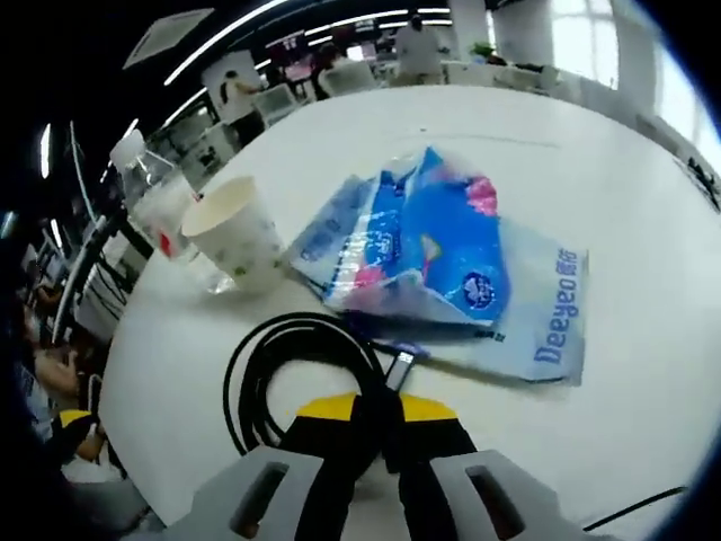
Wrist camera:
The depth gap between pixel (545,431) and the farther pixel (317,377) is 2.0 inches.
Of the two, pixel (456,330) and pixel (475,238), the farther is pixel (475,238).
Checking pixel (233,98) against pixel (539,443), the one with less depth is pixel (539,443).
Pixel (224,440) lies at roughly 4.7 inches from the camera.
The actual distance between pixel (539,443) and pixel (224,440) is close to 8.0 inches.
